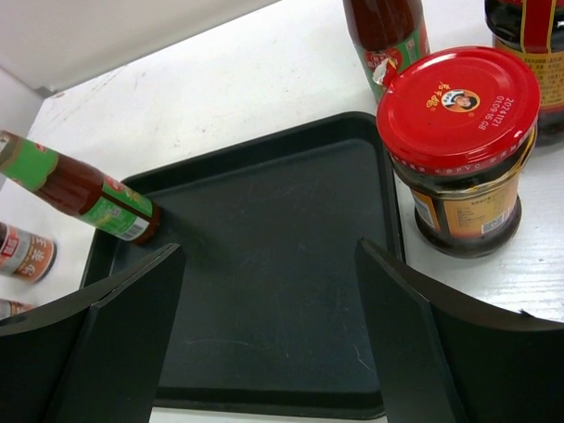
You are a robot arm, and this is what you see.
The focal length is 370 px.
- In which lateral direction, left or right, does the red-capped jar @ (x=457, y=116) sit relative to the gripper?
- Right
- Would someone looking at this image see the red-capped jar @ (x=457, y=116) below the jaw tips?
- No
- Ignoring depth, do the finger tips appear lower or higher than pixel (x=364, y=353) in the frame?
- Higher
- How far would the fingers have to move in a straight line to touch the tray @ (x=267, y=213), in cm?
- 19.9 cm
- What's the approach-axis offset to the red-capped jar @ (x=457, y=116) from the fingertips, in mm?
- 46 mm
